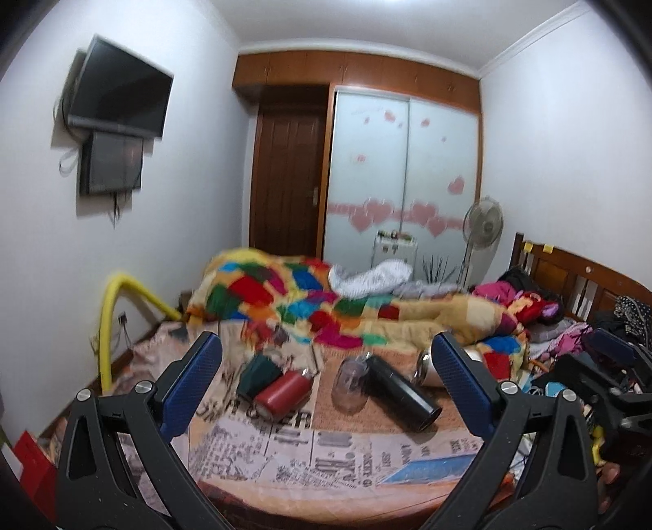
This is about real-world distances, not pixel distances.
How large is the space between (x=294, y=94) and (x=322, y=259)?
6.036 feet

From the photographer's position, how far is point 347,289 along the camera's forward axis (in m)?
1.168

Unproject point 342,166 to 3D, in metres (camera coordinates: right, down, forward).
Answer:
(0.147, -0.900, 2.216)

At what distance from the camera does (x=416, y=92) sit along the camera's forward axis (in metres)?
1.926

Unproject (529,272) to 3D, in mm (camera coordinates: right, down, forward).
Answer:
(1387, 70, 1298)

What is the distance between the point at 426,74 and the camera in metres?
1.855

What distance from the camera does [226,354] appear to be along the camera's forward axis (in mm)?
696

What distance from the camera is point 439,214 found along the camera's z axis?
2240mm

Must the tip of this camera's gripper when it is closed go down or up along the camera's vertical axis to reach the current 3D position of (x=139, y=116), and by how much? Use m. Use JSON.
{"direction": "up", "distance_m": 0.822}

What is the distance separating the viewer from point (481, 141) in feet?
6.564

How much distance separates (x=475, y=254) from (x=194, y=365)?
264.5 cm

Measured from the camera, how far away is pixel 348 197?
2287 mm

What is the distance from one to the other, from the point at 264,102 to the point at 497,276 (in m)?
3.149

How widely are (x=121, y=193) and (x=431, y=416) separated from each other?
1.576m

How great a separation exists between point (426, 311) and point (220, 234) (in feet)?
7.168

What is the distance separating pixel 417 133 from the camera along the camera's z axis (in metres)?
2.066

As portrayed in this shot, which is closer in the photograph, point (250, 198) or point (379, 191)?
point (379, 191)

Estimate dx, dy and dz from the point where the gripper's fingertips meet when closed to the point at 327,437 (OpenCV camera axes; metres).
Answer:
(0.001, 0.267, 0.227)

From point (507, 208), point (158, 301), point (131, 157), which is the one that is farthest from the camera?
point (507, 208)

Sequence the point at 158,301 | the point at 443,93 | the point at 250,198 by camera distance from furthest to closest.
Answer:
1. the point at 250,198
2. the point at 443,93
3. the point at 158,301

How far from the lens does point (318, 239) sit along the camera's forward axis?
2.370m

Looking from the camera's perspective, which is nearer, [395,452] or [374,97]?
[395,452]

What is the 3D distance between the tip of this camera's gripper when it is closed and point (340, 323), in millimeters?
801

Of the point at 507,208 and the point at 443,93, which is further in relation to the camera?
the point at 443,93

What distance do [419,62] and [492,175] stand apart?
1362mm

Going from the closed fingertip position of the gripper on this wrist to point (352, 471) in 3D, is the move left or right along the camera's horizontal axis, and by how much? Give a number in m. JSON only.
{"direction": "right", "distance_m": 0.040}

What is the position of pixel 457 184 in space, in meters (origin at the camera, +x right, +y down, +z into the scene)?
(1.283, -0.777, 2.154)
